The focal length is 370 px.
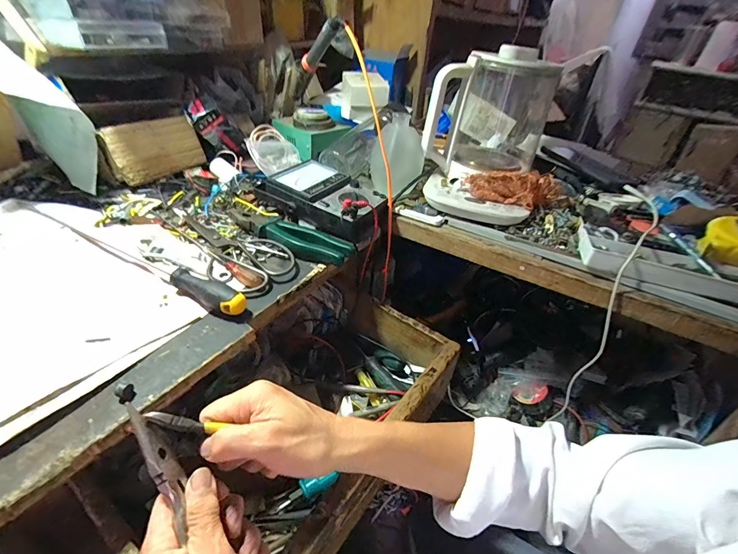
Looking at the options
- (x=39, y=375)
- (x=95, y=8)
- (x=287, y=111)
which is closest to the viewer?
(x=39, y=375)

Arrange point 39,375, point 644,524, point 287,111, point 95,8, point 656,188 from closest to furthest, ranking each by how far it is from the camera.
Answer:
point 644,524, point 39,375, point 95,8, point 656,188, point 287,111

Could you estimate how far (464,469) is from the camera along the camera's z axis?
32.7 cm

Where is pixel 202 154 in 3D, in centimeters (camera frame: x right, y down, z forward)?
(-28.9, -21.2, 63.4)

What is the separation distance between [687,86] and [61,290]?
284.1 centimetres

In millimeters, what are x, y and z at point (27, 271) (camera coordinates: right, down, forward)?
(-394, -6, 421)

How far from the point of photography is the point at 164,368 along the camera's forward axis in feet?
1.133

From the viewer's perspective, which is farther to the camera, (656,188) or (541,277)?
(656,188)

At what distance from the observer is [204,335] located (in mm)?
380

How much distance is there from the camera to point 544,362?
0.785 meters

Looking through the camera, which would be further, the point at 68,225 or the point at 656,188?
the point at 656,188

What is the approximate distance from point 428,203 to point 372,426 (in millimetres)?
378

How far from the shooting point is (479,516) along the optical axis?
1.023 ft

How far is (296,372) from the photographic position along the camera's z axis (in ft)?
1.783

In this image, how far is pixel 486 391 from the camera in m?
0.765

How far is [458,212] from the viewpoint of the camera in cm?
56.3

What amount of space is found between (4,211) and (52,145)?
0.124 metres

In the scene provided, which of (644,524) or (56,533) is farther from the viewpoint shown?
(56,533)

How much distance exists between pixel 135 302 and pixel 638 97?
2.401 meters

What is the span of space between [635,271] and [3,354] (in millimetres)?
688

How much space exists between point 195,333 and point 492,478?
1.037 feet

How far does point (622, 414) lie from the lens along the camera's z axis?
0.671m

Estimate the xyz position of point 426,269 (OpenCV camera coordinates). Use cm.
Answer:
(13.9, -1.9, 89.1)
